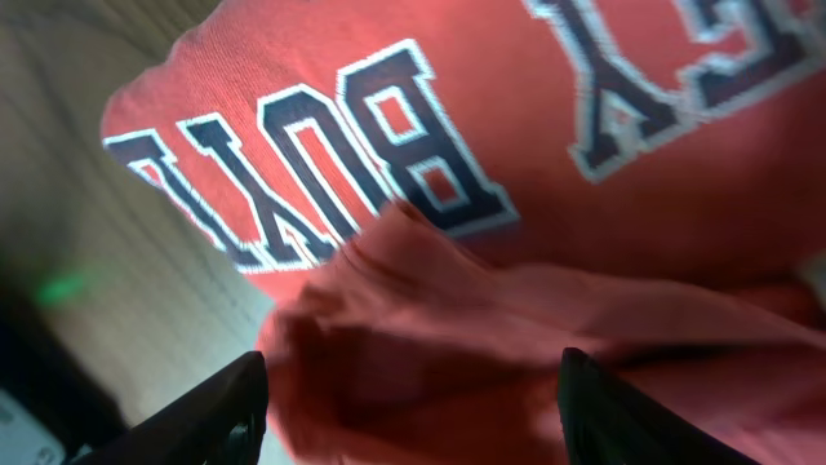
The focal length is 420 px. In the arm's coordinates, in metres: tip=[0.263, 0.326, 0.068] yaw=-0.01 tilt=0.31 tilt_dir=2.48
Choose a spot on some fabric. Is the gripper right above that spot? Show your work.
Fabric: pixel (417, 341)
Where the gripper would land: (433, 326)
Offset right in the image ≈ -0.006 m
Offset up in the image ≈ -0.006 m
Image right, in the arm's axes = (cos(yaw), sin(yaw)) = (cos(-0.01), sin(-0.01)) = (1.000, -0.010)
Image up, in the arm's axes = (-sin(yaw), cos(yaw)) = (0.010, 1.000)
Move = offset right * image right + offset up * image up = -0.006 * (1.000, -0.010) + (-0.006) * (0.010, 1.000) = (-0.006, -0.006) m
Target = tip + move = (0.263, 0.326) + (-0.006, -0.006) = (0.257, 0.320) m
Distance to move = sqrt((-0.006)^2 + (-0.006)^2) = 0.008 m
Lined up (within 0.02 m)? 0.008 < 0.02, so yes
